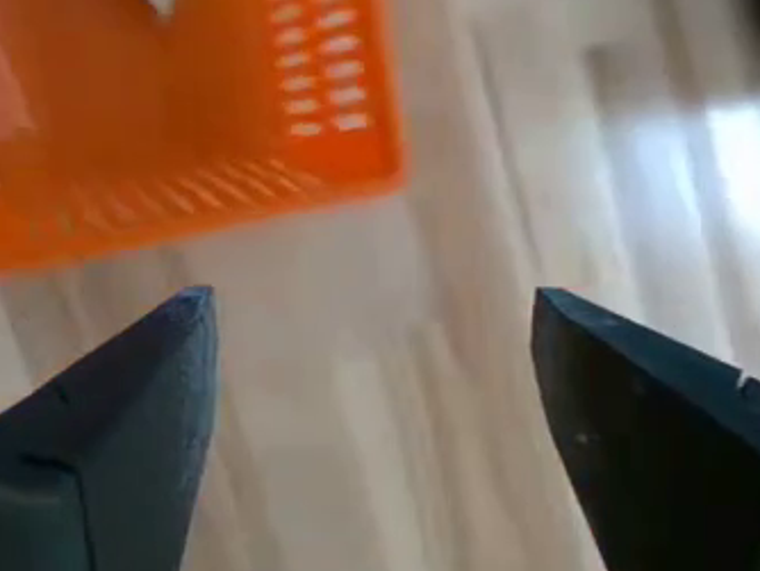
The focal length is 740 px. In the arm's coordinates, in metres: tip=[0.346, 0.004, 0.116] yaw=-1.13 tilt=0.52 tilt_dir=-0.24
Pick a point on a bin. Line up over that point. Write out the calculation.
Bin: pixel (110, 5)
Where the gripper would land: (206, 263)
Error right in the picture ≈ -0.030 m
Error up in the picture ≈ 0.075 m
Picture right, in the arm's axes = (cos(yaw), sin(yaw)) = (cos(-1.13), sin(-1.13)) = (0.427, -0.904)
Picture up, in the arm's axes = (-sin(yaw), cos(yaw)) = (0.904, 0.427)
Move = error right · picture right + error up · picture up = -0.030 · (0.427, -0.904) + 0.075 · (0.904, 0.427) = (0.055, 0.059) m
Target = tip + move = (0.346, 0.004) + (0.055, 0.059) = (0.401, 0.063) m
Length of the move = √(0.055² + 0.059²) = 0.081 m
Lined up before moving (within 0.02 m)? 0.081 ≥ 0.02, so no
